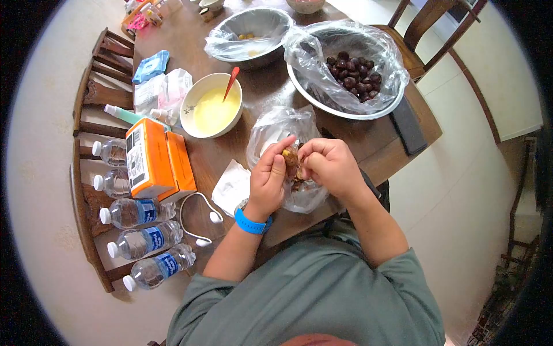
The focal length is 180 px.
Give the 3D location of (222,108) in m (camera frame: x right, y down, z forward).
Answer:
(-0.126, -0.143, 0.371)

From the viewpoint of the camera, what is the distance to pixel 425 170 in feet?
3.570

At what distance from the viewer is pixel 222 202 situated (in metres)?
0.402

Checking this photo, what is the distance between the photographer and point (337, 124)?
38.3cm

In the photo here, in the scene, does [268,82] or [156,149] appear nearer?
[156,149]

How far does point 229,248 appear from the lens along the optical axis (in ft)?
1.039

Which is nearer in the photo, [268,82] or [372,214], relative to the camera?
[372,214]

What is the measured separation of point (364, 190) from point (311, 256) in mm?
171

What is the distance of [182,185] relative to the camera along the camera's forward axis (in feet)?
1.187

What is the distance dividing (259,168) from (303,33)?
27.3 cm

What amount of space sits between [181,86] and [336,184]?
45.2cm

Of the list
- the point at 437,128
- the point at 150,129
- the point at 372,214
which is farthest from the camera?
the point at 437,128

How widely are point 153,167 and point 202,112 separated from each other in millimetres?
172

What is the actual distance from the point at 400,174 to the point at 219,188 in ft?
4.533

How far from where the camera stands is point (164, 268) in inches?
11.07

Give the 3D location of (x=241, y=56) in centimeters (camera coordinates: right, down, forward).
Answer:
(-9.1, -28.1, 36.4)

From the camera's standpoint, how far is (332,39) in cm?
32.5

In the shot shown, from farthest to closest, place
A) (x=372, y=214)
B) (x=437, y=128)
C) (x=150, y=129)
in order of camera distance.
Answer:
(x=437, y=128), (x=150, y=129), (x=372, y=214)

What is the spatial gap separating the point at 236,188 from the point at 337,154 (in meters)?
0.245

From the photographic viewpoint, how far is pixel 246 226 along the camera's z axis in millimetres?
304

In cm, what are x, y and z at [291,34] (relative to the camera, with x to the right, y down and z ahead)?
(2.6, -26.3, 26.7)

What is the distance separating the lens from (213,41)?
1.081 feet
